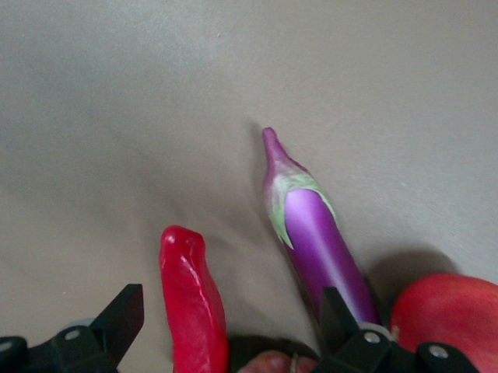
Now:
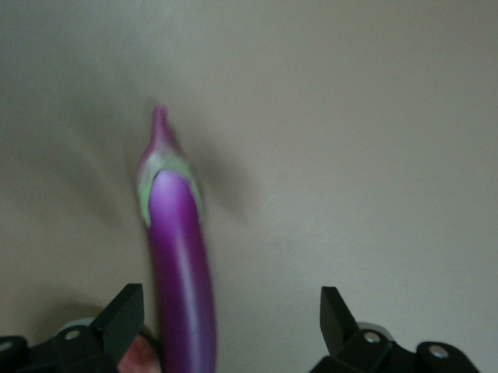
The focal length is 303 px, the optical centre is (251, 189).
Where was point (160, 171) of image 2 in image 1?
[288, 194]
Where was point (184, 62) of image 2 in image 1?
[273, 77]
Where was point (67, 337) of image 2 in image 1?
on the gripper
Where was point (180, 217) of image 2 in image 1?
[321, 233]
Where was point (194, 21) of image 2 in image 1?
[270, 33]
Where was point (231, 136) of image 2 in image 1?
[342, 133]
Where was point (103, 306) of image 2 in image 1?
[264, 333]
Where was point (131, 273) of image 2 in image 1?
[281, 296]
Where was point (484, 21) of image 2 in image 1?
out of view
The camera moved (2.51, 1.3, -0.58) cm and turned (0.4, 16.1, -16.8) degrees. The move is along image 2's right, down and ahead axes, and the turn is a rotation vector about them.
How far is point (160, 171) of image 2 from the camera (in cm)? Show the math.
Same point in image 1: (288, 194)
Lens distortion: small
Without the rotation = (288, 194) rotated by (-0.4, -16.1, 16.8) degrees = (200, 194)
Shift in x = 200 - 160 = 40 px
Pixels from centre = 200 - 251 = -51 px
Depth = (focal length · move right - pixels from centre · move ahead) / shift = (303 · 2.51 - (-51) · (-0.58)) / 40 = (760.53 - 29.58) / 40 = 730.95 / 40 = 18.3 cm
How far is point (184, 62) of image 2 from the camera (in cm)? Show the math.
Same point in image 1: (273, 77)
Lens distortion: small
Without the rotation = (273, 77) rotated by (-0.4, -16.1, 16.8) degrees = (220, 78)
Shift in x = 220 - 184 = 36 px
Pixels from centre = 220 - 251 = -31 px
Depth = (focal length · move right - pixels from centre · move ahead) / shift = (303 · 2.51 - (-31) · (-0.58)) / 36 = (760.53 - 17.98) / 36 = 742.55 / 36 = 20.6 cm
